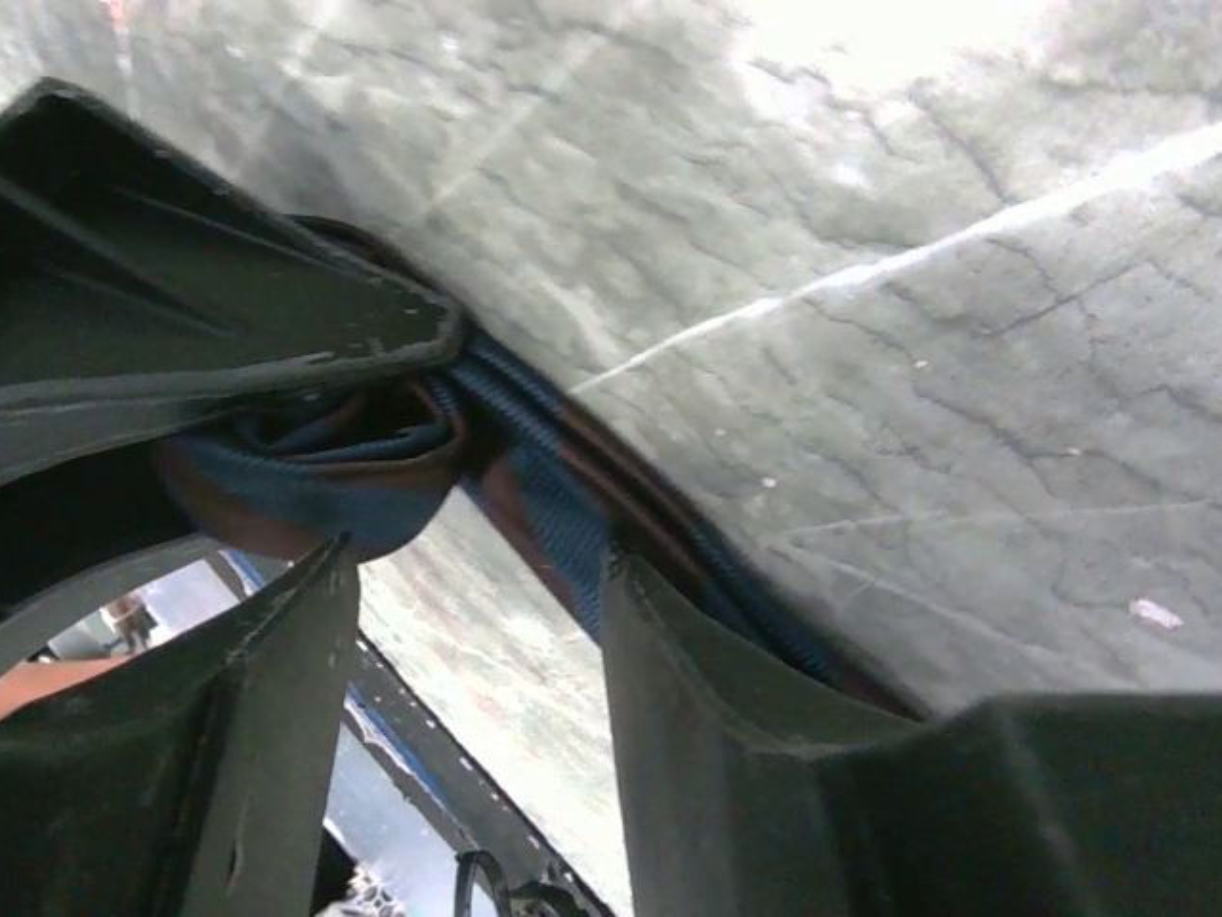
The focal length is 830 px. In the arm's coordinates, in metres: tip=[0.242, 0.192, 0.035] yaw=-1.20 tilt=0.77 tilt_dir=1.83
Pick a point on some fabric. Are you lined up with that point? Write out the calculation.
Fabric: pixel (321, 469)
Going straight down, the gripper lands at: (547, 500)
Offset right in the picture ≈ -0.024 m
Offset up in the picture ≈ 0.016 m
Picture right, in the arm's axes = (cos(yaw), sin(yaw)) = (cos(-1.20), sin(-1.20)) = (0.362, -0.932)
Picture up, in the arm's axes = (-sin(yaw), cos(yaw)) = (0.932, 0.362)
Move = offset right × picture right + offset up × picture up = -0.024 × (0.362, -0.932) + 0.016 × (0.932, 0.362) = (0.006, 0.028) m
New position = tip + move = (0.242, 0.192) + (0.006, 0.028) = (0.248, 0.220) m
Distance to move = √(0.006² + 0.028²) = 0.029 m
Lined up (within 0.02 m)? 0.029 ≥ 0.02, so no
